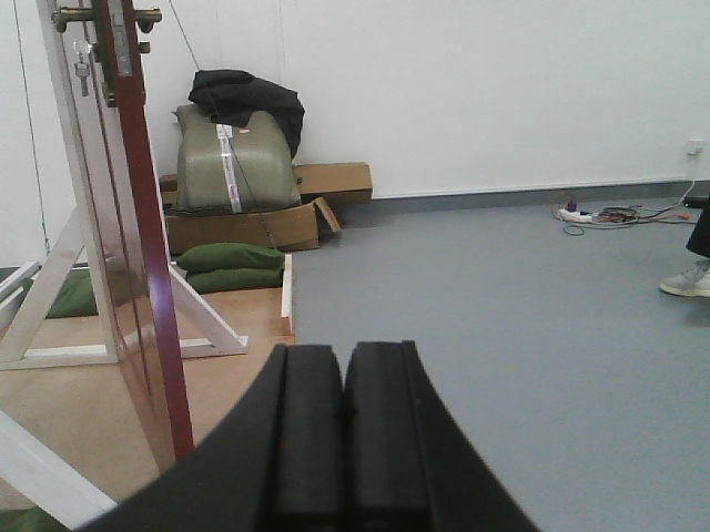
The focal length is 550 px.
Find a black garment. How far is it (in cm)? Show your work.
Pixel: (227, 94)
Edges: (194, 81), (301, 127)
Span in the image = sqrt((301 - 194)^2 + (127 - 81)^2) = 116 px
Real span: about 61.0 cm
Distance from the camera = focal length * real span / span in the image = 550 * 61.0 / 116 = 289.2 cm
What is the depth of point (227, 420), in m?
0.100
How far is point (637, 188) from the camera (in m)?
3.610
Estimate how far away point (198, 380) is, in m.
1.789
